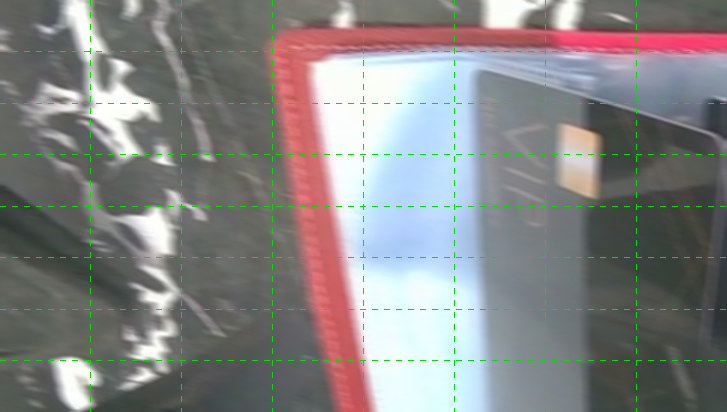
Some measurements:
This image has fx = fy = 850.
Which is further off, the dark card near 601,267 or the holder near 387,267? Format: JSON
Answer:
{"result": "holder"}
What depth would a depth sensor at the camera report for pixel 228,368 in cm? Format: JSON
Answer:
{"result_cm": 11.6}
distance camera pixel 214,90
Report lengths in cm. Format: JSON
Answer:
{"result_cm": 18.8}
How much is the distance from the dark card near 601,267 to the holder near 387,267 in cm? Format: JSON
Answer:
{"result_cm": 5.5}
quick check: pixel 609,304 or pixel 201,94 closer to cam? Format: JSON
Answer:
{"result": "pixel 609,304"}
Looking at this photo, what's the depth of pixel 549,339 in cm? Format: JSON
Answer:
{"result_cm": 14.5}
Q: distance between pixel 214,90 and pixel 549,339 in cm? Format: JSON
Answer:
{"result_cm": 9.1}
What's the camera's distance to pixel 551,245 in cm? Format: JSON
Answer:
{"result_cm": 13.8}
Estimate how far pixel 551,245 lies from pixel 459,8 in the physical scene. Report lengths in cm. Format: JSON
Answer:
{"result_cm": 4.6}
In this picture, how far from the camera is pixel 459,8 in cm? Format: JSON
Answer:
{"result_cm": 15.0}
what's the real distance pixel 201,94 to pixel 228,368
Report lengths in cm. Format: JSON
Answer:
{"result_cm": 8.9}
